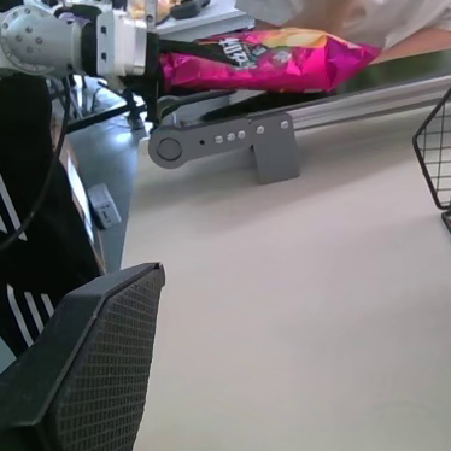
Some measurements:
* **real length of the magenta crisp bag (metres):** 0.203
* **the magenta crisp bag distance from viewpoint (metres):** 0.446
